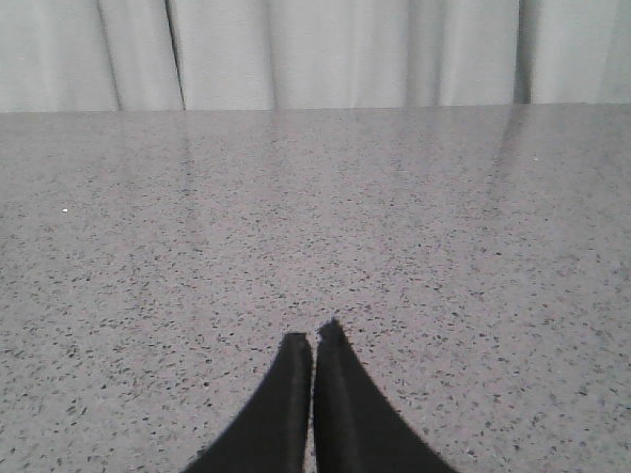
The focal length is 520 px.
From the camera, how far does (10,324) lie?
259 millimetres

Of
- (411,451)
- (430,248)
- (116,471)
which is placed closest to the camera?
(411,451)

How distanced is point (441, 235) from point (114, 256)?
20.3 centimetres

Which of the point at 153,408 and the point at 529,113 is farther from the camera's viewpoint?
the point at 529,113

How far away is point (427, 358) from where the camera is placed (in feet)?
0.78

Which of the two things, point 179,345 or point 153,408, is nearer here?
point 153,408

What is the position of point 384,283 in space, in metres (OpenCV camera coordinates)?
(0.038, 0.026, 0.290)

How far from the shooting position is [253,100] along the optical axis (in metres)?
0.62

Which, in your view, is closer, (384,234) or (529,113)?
(384,234)

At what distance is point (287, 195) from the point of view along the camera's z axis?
39.7cm

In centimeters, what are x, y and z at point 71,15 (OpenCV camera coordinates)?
(-25.8, -23.3, 55.4)

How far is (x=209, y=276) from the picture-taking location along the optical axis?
297mm

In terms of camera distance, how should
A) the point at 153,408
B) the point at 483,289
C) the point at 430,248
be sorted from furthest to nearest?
the point at 430,248
the point at 483,289
the point at 153,408

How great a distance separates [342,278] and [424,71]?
428 mm

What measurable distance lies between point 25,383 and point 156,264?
101 mm

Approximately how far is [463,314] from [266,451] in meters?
0.21

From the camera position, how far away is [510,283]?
11.43 inches

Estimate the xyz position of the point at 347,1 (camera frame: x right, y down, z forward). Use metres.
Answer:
(0.035, -0.258, 0.574)

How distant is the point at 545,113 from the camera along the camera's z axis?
604 mm

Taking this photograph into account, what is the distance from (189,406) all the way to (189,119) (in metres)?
0.43

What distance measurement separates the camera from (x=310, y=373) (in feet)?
0.31

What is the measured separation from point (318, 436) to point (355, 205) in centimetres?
28.4

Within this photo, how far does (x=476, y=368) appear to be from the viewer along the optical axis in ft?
0.76
